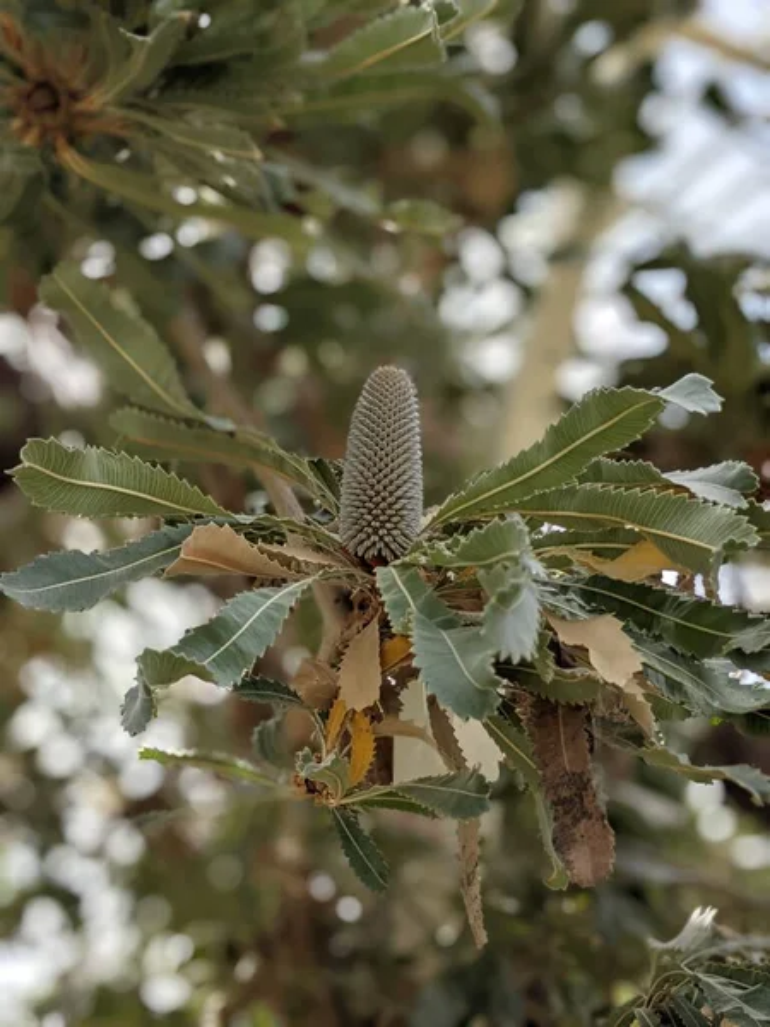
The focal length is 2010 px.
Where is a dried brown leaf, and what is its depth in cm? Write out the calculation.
Pixel: (570, 788)
Edge pixels: (546, 699), (596, 884)
Span in pixels = √((596 − 546)² + (884 − 699)²) = 192 px
Real span ≈ 10.9 cm
Distance from the camera = focal length × real span ÷ span in pixels = 2010 × 10.9 ÷ 192 = 114.1 cm
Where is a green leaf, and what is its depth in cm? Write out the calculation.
Pixel: (565, 451)
Edge pixels: (428, 526), (688, 375)
Span in pixels = √((688 − 428)² + (526 − 375)²) = 301 px
Real span ≈ 16.8 cm
Distance from the camera = focal length × real span ÷ span in pixels = 2010 × 16.8 ÷ 301 = 112.2 cm
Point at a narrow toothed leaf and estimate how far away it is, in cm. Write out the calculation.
Pixel: (105, 485)
Edge pixels: (16, 468), (226, 512)
Span in pixels = √((226 − 16)² + (512 − 468)²) = 215 px
Real span ≈ 12.1 cm
Distance from the camera = focal length × real span ÷ span in pixels = 2010 × 12.1 ÷ 215 = 113.1 cm
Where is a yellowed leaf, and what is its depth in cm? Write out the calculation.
Pixel: (225, 555)
Edge pixels: (182, 548), (300, 575)
Span in pixels = √((300 − 182)² + (575 − 548)²) = 121 px
Real span ≈ 6.7 cm
Distance from the camera = focal length × real span ÷ span in pixels = 2010 × 6.7 ÷ 121 = 111.3 cm
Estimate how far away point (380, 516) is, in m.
1.17
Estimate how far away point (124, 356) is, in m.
1.41
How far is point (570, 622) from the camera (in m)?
1.08
